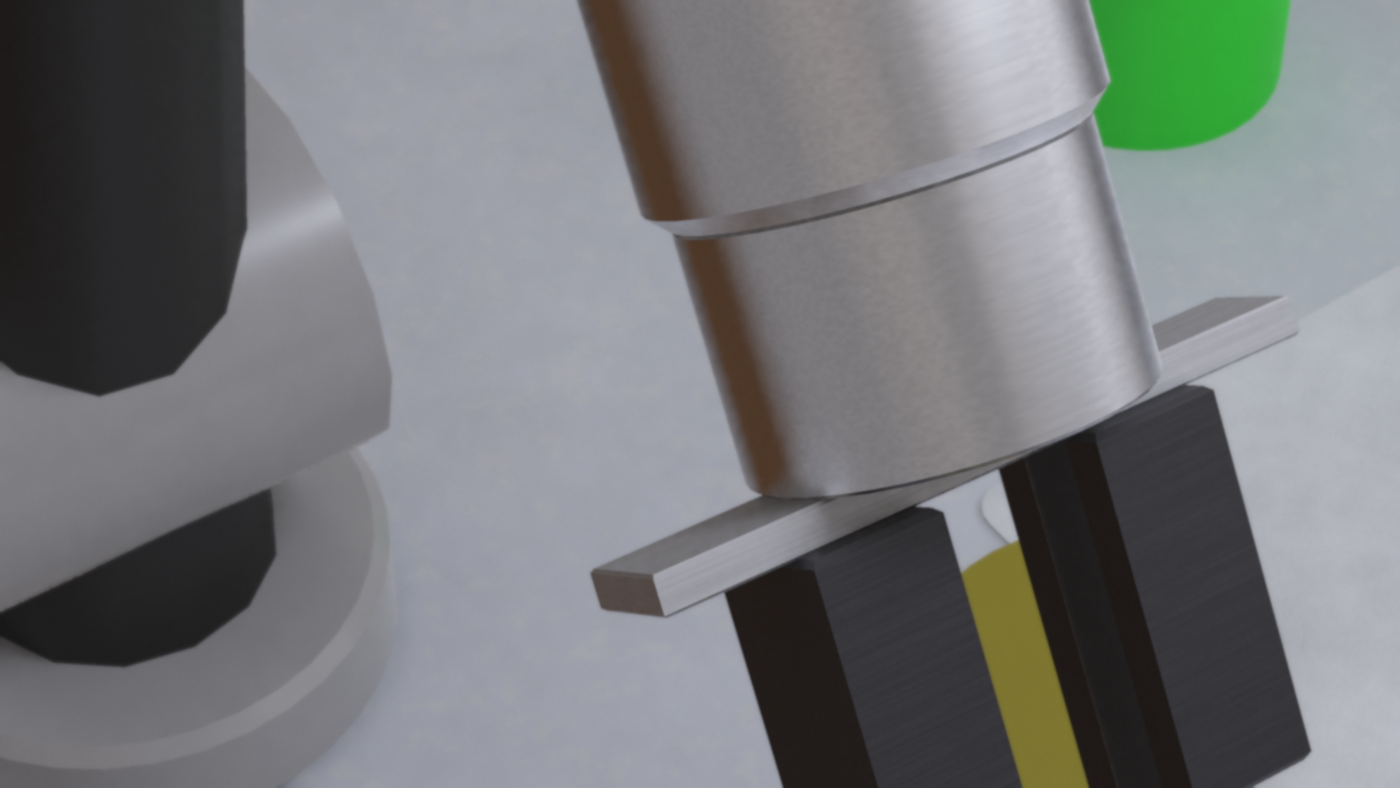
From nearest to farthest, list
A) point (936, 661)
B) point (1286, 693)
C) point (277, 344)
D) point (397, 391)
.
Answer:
point (936, 661) < point (1286, 693) < point (277, 344) < point (397, 391)

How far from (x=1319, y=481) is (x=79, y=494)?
1.161 feet

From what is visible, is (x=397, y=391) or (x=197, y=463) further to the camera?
(x=397, y=391)

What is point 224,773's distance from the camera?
0.910m

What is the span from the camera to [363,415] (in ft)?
2.893

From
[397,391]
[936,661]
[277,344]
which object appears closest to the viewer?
[936,661]

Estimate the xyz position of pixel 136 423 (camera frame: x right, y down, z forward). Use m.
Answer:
(-0.132, 0.007, 0.840)

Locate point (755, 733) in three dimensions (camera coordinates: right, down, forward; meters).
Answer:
(0.015, 0.089, 0.941)

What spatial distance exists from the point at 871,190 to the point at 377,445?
0.570m

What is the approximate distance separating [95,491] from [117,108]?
126 mm

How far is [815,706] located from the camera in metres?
0.479

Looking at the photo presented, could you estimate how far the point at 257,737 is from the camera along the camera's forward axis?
907mm

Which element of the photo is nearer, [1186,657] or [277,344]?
[1186,657]

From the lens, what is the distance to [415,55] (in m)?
1.126

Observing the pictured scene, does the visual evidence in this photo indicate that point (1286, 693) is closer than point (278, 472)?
Yes

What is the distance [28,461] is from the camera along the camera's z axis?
0.829 metres

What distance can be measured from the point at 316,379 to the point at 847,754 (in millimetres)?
406

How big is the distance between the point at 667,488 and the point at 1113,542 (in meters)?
0.509

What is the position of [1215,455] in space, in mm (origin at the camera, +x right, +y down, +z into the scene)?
(72, 9, 501)

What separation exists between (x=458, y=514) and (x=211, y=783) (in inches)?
4.76

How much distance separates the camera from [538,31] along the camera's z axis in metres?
1.133

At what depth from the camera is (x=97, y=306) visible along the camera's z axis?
31.66 inches

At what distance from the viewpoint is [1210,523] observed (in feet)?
1.643
